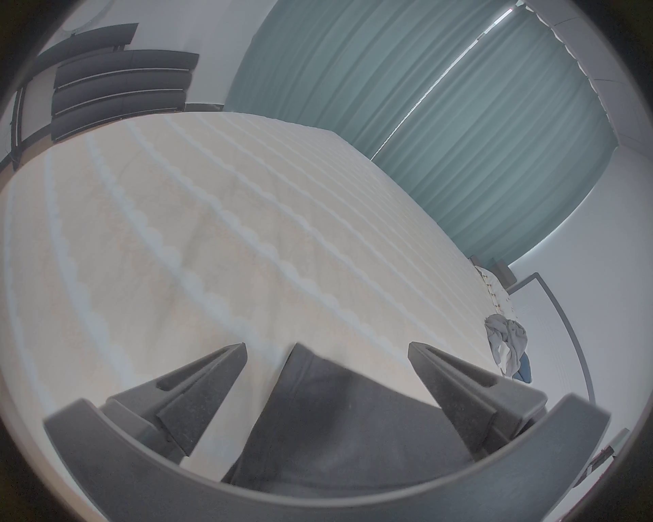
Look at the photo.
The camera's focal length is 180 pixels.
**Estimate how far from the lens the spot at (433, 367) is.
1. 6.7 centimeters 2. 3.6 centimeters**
1. 6.7 centimeters

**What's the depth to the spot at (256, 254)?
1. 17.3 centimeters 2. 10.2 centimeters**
1. 17.3 centimeters

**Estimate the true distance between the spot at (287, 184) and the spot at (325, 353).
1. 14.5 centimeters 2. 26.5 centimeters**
2. 26.5 centimeters

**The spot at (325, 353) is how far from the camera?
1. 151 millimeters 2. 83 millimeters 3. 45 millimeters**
1. 151 millimeters

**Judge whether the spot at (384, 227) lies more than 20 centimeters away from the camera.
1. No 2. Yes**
2. Yes

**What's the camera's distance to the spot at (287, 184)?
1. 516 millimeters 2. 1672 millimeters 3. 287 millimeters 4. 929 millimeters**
3. 287 millimeters

